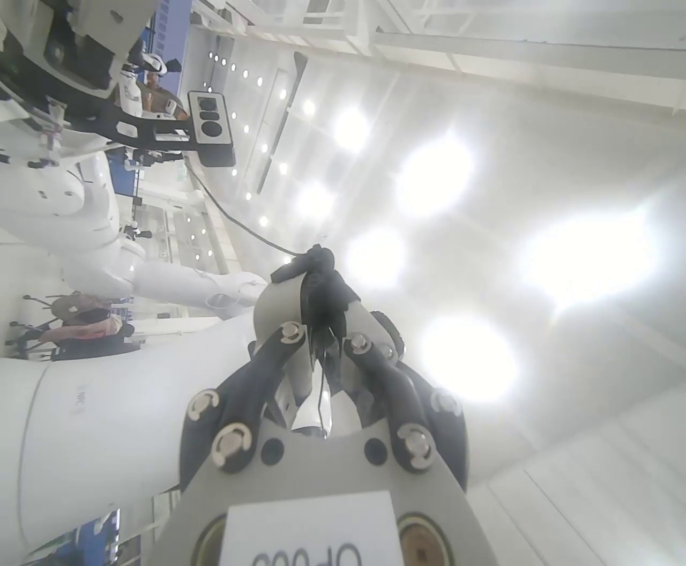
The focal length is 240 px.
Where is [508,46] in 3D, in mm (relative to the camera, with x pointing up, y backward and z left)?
(3444, -3513, -2628)

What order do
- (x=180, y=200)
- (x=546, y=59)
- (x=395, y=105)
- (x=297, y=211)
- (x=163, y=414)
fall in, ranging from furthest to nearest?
1. (x=180, y=200)
2. (x=297, y=211)
3. (x=395, y=105)
4. (x=546, y=59)
5. (x=163, y=414)

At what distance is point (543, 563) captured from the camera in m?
3.171

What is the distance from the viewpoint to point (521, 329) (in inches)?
140.16

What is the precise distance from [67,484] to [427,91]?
5.504 m

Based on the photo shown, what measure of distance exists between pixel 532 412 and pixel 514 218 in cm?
288.5

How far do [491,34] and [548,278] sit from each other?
3865 mm

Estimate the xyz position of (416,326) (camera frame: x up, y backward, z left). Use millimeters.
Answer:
(-809, -4265, -1539)

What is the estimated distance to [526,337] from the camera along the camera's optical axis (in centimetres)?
353.0

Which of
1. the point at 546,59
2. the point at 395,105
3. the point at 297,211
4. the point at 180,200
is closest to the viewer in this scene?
the point at 546,59

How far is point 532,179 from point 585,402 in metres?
3.149

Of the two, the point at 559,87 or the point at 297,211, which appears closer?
the point at 559,87

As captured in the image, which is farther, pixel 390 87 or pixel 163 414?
pixel 390 87

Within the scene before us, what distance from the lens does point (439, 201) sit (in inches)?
157.71

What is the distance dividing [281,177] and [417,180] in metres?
3.167

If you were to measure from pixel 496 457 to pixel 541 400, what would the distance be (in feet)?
3.925

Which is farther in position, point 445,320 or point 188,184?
point 188,184

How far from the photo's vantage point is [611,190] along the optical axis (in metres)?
3.031

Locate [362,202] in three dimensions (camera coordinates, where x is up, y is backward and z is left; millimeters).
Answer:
(1505, -4576, -625)

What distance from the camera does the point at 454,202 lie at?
391.4cm

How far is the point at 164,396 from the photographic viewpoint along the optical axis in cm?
33.7

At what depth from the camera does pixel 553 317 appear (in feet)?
11.025

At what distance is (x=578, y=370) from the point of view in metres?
3.248
